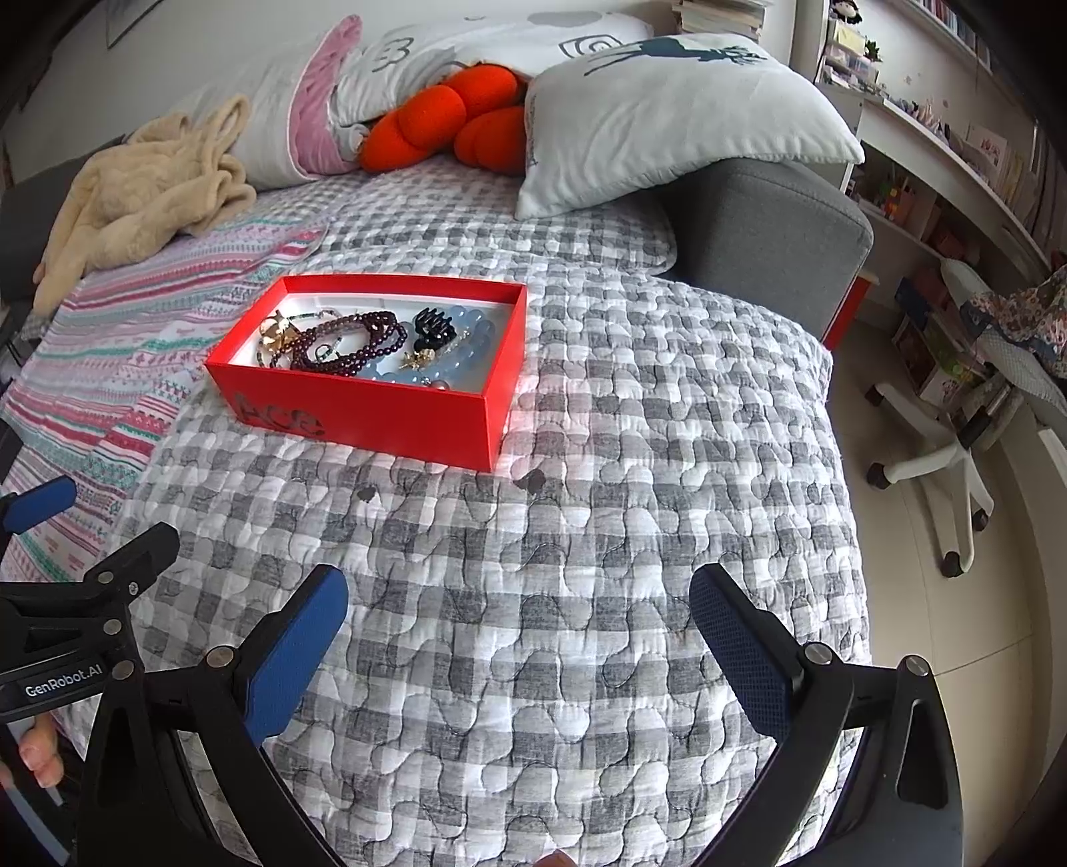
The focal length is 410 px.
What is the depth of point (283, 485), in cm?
20.5
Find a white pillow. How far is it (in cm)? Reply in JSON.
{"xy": [627, 119], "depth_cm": 30.6}
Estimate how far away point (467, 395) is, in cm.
16.9
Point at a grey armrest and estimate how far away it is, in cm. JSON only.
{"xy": [765, 233], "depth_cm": 30.1}
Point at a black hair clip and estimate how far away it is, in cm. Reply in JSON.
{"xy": [435, 329], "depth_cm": 20.6}
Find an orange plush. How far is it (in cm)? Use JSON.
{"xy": [472, 109], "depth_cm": 52.9}
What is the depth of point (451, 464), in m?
0.216
